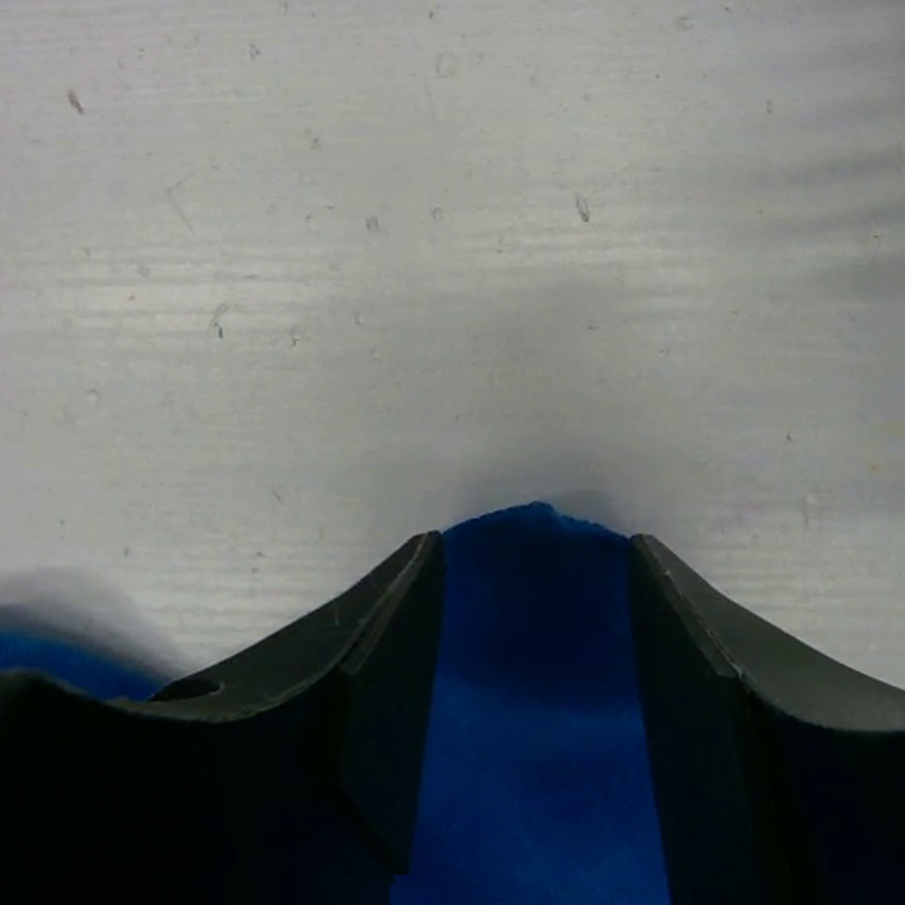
Find: distance between gripper tips and the blue towel at (536,815). No need to be exact. Tell me briefly. -> From the fingertips, the distance to the blue towel at (536,815) comes to 3 inches.
